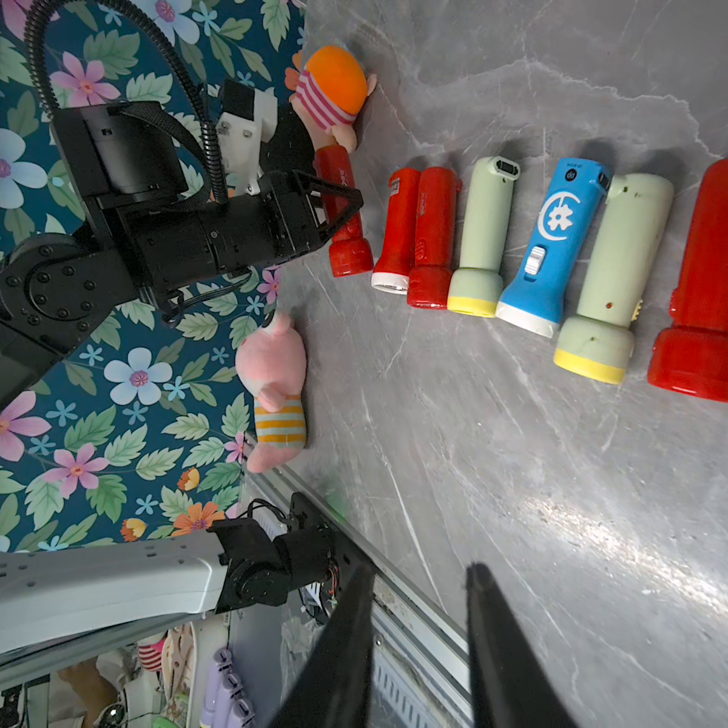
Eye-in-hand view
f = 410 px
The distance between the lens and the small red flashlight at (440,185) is 14.6 inches.
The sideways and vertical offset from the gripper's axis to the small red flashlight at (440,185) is 1.0 inches to the right and 2.0 inches up.
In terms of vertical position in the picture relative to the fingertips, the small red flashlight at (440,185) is further up.
